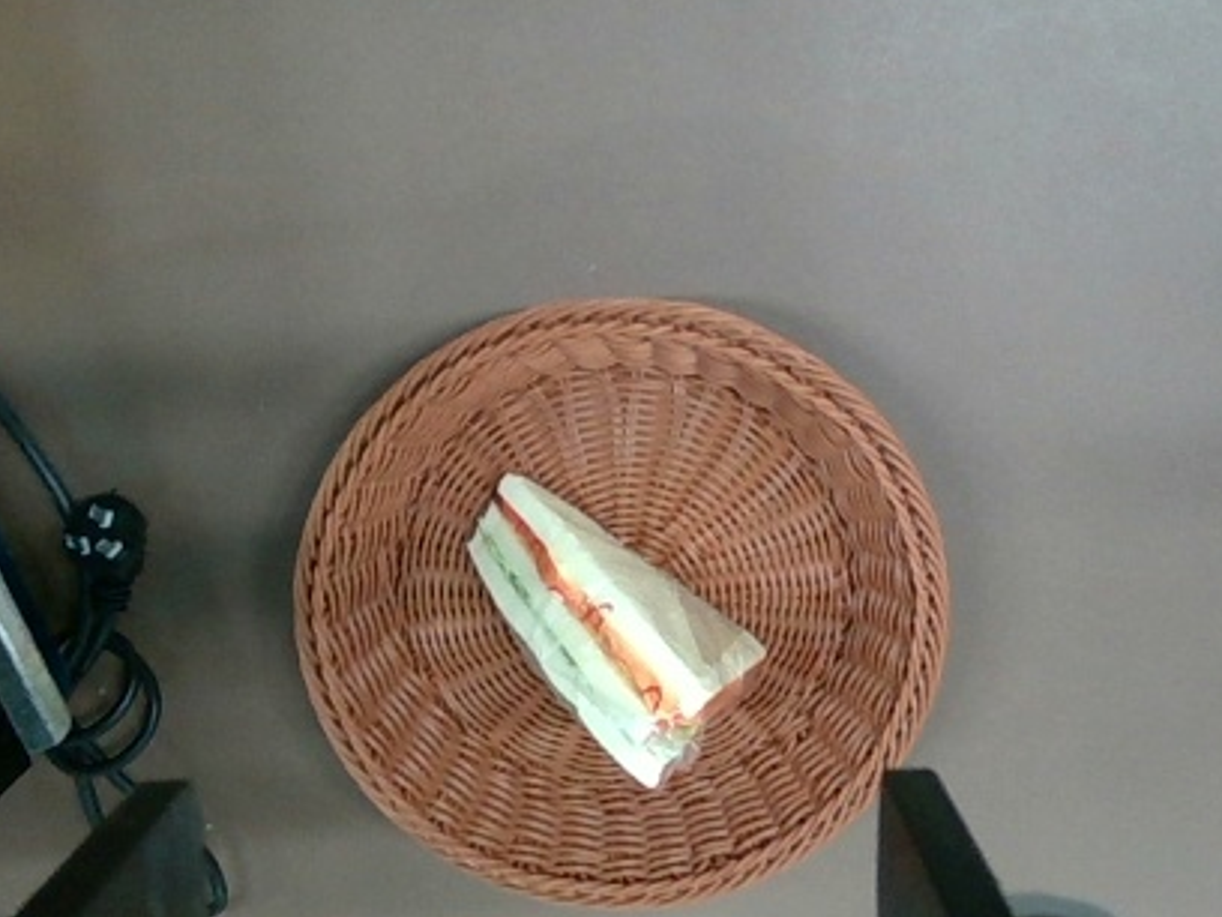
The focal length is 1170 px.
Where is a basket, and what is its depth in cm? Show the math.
Pixel: (447, 696)
Edge pixels: (295, 603), (947, 603)
Size in pixels = 947 − 295 = 652 px
Physical size ≈ 29.1 cm
Distance from the camera = focal length × physical size ÷ size in pixels = 1170 × 29.1 ÷ 652 = 52.2 cm
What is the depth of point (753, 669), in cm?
56.8
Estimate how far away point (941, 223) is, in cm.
54.1
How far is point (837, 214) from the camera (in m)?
0.538
